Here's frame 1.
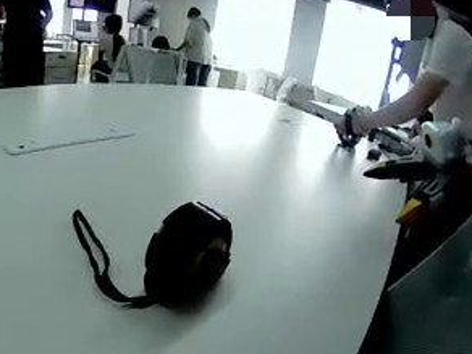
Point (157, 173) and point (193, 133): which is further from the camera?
Point (193, 133).
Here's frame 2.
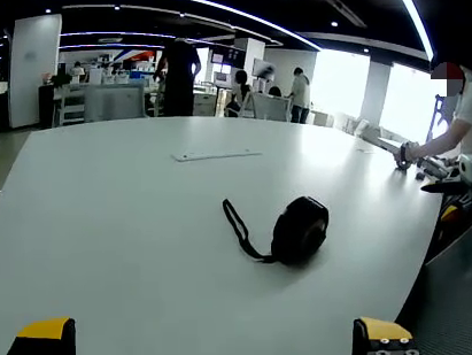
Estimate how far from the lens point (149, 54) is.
About 591 centimetres.
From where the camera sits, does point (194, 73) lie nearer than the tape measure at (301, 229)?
No.
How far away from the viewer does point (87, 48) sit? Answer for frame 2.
About 522 centimetres.
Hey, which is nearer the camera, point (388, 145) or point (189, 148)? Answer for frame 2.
Point (189, 148).
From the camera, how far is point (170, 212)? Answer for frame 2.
About 39 centimetres.
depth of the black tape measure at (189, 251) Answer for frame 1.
About 28 centimetres.
